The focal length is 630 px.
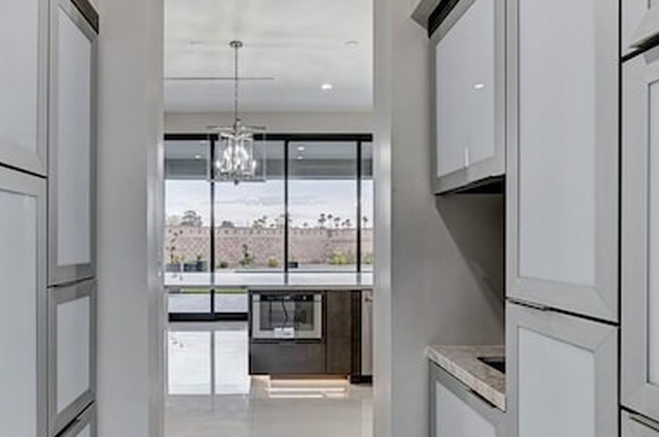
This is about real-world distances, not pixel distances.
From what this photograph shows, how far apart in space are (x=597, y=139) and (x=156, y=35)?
1938 mm

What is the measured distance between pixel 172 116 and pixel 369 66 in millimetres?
3098

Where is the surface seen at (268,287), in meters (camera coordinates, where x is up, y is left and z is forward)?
(-0.65, 0.57, 5.85)

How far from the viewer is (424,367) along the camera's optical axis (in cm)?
253

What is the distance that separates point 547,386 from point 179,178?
8.08 m

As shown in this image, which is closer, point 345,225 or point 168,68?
point 168,68

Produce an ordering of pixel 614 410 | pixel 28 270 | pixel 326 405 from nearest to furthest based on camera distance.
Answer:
1. pixel 614 410
2. pixel 28 270
3. pixel 326 405

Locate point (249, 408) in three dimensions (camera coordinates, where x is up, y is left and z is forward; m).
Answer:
(-1.52, 0.64, 4.94)

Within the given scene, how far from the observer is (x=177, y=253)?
30.6 feet

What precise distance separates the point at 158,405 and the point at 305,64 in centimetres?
408

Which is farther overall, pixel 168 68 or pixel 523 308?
pixel 168 68

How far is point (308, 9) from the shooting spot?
181 inches

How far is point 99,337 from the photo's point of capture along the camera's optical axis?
2.37 m

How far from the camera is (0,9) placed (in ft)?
4.91

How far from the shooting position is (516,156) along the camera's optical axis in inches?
69.2

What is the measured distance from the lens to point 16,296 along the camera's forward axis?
5.13 ft

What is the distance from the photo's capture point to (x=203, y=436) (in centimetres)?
418

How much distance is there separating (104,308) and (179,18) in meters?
2.96

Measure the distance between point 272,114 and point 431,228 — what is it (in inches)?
239

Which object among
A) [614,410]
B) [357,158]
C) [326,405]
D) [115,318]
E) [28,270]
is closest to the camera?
[614,410]

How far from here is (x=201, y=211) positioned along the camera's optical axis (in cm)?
928

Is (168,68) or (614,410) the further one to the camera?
(168,68)

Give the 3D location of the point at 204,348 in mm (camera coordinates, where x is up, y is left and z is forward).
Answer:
(-1592, 1530, 7552)
